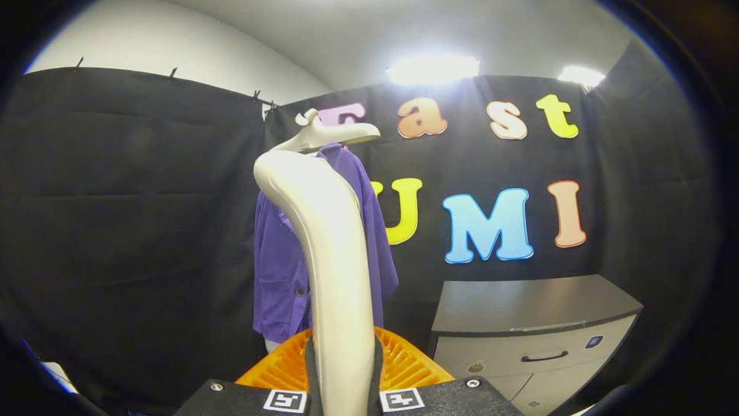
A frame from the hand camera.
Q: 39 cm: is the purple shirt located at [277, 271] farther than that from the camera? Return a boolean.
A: true
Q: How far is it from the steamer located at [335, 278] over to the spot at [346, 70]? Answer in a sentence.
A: Between the steamer located at [335, 278] and the spot at [346, 70], the distance is 326.8 cm.
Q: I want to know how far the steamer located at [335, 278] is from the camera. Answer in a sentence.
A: Seen from the camera, the steamer located at [335, 278] lies at a depth of 10.9 cm.
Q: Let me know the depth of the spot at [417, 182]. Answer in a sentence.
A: Relative to the camera, the spot at [417, 182] sits at a depth of 102.8 cm.
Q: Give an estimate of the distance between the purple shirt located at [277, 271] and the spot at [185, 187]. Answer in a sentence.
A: The 3D distance between the purple shirt located at [277, 271] and the spot at [185, 187] comes to 67.9 cm.
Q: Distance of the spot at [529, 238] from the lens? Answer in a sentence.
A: Relative to the camera, the spot at [529, 238] sits at a depth of 82.6 cm.
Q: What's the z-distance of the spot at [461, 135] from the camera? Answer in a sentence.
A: The camera sees the spot at [461, 135] at a depth of 99.2 cm.
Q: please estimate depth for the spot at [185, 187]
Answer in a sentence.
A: From the lens, the spot at [185, 187] is about 86.1 cm away.
